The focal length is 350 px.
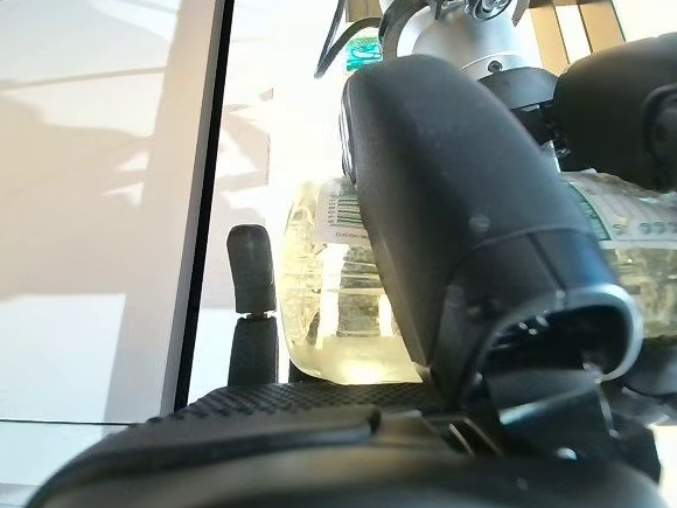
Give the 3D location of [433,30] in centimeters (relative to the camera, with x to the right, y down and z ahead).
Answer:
(4.3, -10.1, 16.0)

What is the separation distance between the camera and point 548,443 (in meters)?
0.048

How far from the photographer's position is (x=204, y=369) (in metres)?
0.221

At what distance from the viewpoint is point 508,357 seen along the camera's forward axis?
0.170 ft

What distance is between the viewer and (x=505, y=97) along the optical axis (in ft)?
0.484

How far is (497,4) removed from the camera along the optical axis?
0.475ft

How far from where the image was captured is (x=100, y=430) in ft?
0.752

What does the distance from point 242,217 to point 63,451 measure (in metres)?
0.189

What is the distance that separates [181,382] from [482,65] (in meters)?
0.244

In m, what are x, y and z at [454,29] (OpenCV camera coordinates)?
(0.051, -0.098, 0.154)

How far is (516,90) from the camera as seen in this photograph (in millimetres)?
147

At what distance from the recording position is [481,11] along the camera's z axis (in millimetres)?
146
